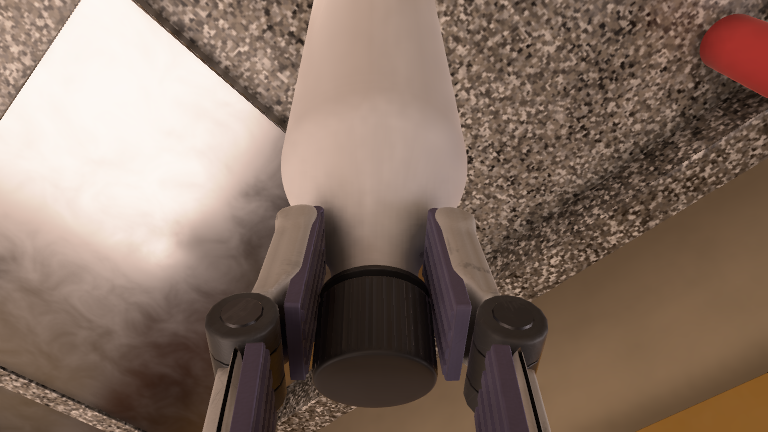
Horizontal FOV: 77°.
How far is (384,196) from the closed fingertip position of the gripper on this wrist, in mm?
22

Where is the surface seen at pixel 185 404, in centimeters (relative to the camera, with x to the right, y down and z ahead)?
(-32.0, 30.4, 78.2)

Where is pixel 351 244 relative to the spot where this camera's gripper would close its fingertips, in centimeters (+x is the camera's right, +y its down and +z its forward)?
(-0.7, -0.7, 0.3)

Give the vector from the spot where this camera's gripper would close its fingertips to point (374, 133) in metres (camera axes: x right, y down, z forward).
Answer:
(-0.001, -0.040, 0.012)

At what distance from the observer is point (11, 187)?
21.62 inches

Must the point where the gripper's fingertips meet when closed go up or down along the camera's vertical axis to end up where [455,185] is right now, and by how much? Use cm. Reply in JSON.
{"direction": "up", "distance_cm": 2.5}

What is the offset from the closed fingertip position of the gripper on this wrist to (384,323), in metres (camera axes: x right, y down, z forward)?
(0.002, 0.011, -0.019)

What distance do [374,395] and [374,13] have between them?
0.473ft

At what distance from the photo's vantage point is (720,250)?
3.277 feet

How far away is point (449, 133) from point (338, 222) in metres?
0.05

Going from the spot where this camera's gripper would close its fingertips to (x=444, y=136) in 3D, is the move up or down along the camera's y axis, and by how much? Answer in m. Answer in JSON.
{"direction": "up", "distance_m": 0.041}

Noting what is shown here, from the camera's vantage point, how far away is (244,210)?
575 millimetres

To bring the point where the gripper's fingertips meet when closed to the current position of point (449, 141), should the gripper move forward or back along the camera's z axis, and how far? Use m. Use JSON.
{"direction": "forward", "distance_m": 0.023}

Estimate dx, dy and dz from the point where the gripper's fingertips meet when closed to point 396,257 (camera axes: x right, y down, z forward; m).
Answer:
(0.006, -0.003, 0.000)

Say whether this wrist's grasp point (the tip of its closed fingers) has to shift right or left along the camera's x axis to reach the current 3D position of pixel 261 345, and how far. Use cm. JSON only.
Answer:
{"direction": "left", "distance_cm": 2.1}

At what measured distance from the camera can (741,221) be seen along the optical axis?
1.00 meters

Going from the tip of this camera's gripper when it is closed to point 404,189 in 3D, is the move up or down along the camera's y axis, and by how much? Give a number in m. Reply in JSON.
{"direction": "up", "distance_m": 0.023}

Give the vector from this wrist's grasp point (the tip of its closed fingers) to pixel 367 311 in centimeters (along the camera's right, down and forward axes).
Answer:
(-0.2, 0.8, -1.7)

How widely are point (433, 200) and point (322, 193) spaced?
3.4cm

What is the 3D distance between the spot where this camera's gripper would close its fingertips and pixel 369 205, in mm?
19
